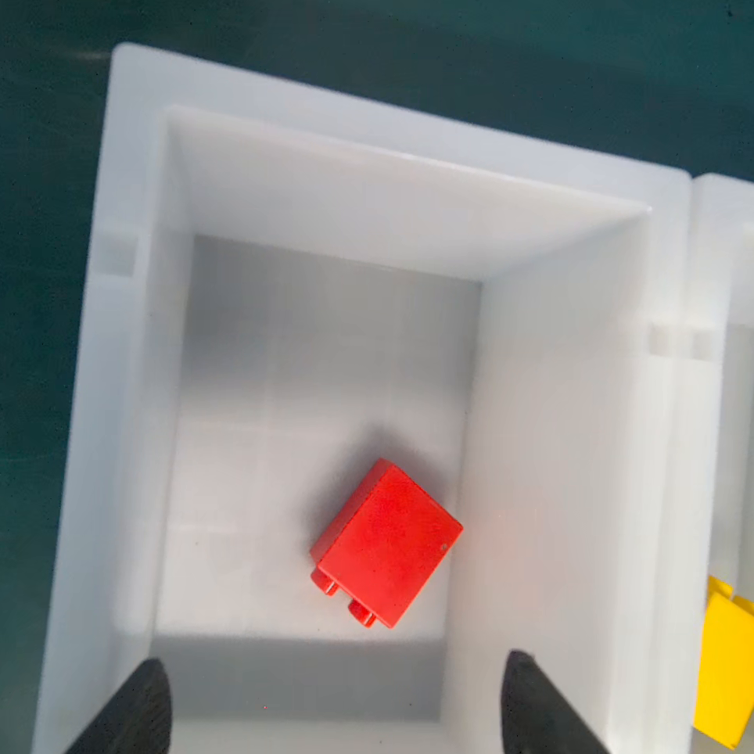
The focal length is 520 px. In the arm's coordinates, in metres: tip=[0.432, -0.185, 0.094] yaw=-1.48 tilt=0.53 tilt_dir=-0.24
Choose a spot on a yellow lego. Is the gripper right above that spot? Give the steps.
Yellow lego: at (741, 643)
Spot straight below the gripper: (282, 545)
Error right in the picture ≈ 0.145 m
Error up in the picture ≈ -0.028 m
Picture right, in the arm's axes = (cos(yaw), sin(yaw)) = (cos(-1.48), sin(-1.48)) = (0.091, -0.996)
Picture up, in the arm's axes = (-sin(yaw), cos(yaw)) = (0.996, 0.091)
Move = error right * picture right + error up * picture up = 0.145 * (0.091, -0.996) + (-0.028) * (0.996, 0.091) = (-0.015, -0.147) m
New position = tip + move = (0.432, -0.185) + (-0.015, -0.147) = (0.417, -0.332) m
Length of the move = sqrt((-0.015)^2 + (-0.147)^2) = 0.148 m
Lined up (within 0.02 m)? 0.148 >= 0.02, so no
